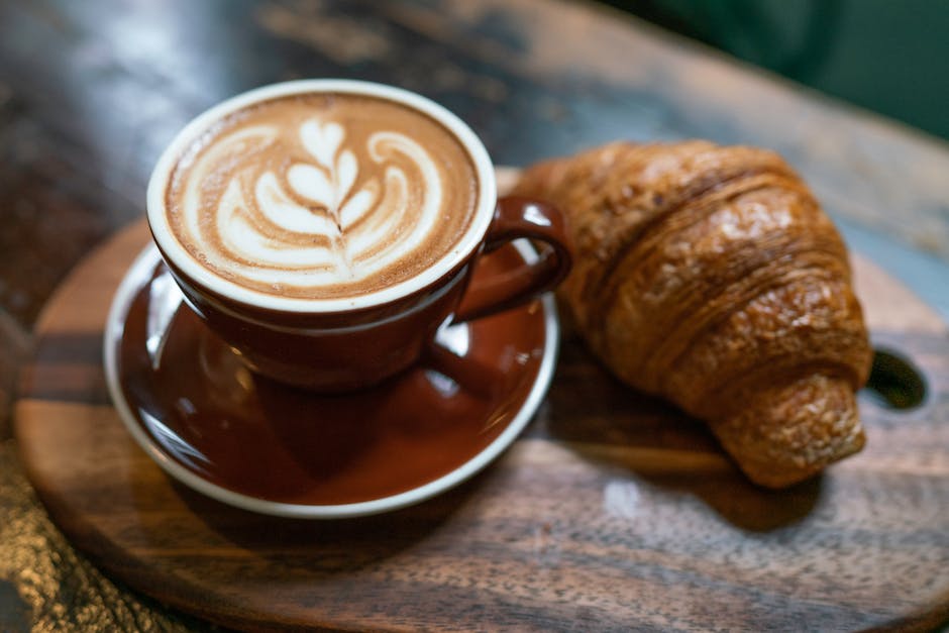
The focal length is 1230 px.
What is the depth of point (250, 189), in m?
0.36
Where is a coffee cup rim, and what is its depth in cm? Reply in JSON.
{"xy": [304, 303], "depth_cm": 32.3}
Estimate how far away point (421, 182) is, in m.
0.36
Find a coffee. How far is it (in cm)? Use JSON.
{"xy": [322, 196], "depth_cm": 36.0}
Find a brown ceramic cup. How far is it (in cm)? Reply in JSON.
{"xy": [375, 316], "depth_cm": 33.1}
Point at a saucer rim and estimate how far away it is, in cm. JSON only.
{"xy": [313, 510], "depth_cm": 34.1}
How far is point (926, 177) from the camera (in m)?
0.49
